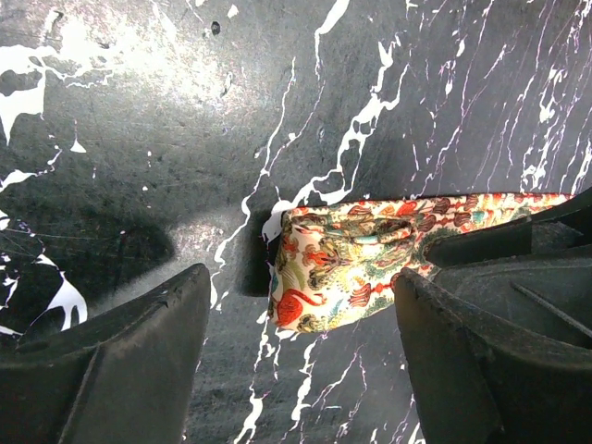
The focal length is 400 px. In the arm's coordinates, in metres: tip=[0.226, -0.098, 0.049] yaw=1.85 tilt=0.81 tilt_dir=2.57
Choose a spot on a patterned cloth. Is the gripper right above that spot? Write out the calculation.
Patterned cloth: at (351, 242)
Going straight down, the gripper lands at: (249, 241)
Gap right in the picture ~ 0.028 m
Gap up in the picture ~ 0.004 m
Picture right, in the arm's axes = (cos(yaw), sin(yaw)) = (cos(1.85), sin(1.85)) = (-0.276, 0.961)
Picture up, in the arm's axes = (-sin(yaw), cos(yaw)) = (-0.961, -0.276)
Move = gap right * picture right + gap up * picture up = 0.028 * (-0.276, 0.961) + 0.004 * (-0.961, -0.276) = (-0.012, 0.026) m
Goal = tip + move = (0.226, -0.098) + (-0.012, 0.026) = (0.214, -0.072) m
Length of the move = sqrt((-0.012)**2 + 0.026**2) = 0.029 m
Lined up (within 0.02 m)? 0.029 >= 0.02, so no
